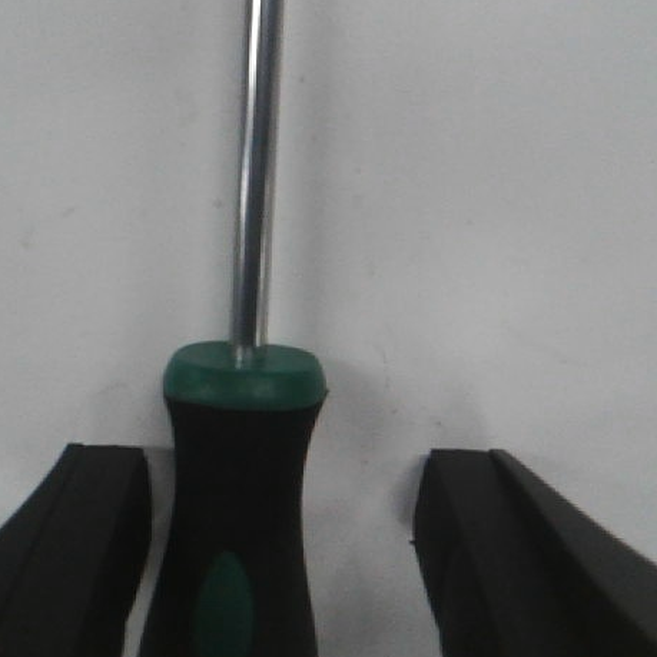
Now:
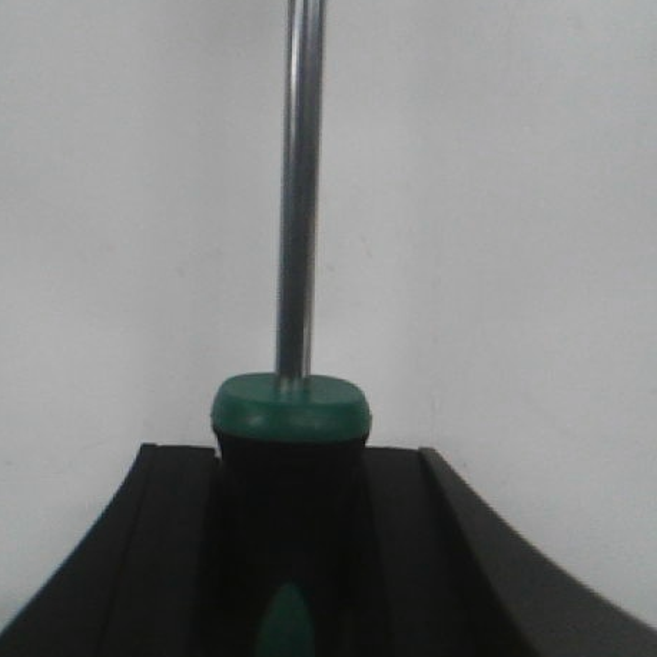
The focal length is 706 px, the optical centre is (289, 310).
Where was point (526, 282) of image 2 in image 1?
[485, 161]
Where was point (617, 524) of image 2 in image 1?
[655, 459]
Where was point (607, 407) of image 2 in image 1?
[621, 310]
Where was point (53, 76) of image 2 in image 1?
out of view
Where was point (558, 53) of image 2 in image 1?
out of view
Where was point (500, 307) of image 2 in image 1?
[455, 201]
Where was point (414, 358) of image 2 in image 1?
[352, 291]
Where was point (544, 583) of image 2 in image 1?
on the gripper
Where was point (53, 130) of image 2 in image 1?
out of view
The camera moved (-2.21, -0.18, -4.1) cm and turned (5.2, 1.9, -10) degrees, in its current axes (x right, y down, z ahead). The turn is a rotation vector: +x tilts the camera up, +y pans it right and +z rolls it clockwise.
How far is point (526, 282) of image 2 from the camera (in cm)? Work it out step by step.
In image 1: (485, 161)
Lens distortion: small
With the camera's turn undone = (485, 161) rotated by (-5.2, -1.9, 10) degrees = (475, 261)
Shift in x = 475 - 526 = -51 px
Pixels from centre = 475 - 289 = 186 px
Depth = (focal length * move right - pixels from centre * move ahead) / shift = (706 * (-2.21) - 186 * (-4.1)) / (-51) = (-1560.26 - (-762.6)) / (-51) = -797.66 / (-51) = 15.6 cm
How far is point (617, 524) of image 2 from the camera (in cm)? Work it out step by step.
In image 1: (655, 459)
Lens distortion: small
With the camera's turn undone = (655, 459) rotated by (-5.2, -1.9, 10) degrees = (598, 585)
Shift in y = 585 - 524 = 61 px
Pixels from centre = 585 - 310 = 275 px
Depth = (focal length * move down - pixels from centre * move ahead) / shift = (706 * (-0.18) - 275 * (-4.1)) / 61 = (-127.08 - (-1127.5)) / 61 = 1000.42 / 61 = 16.4 cm
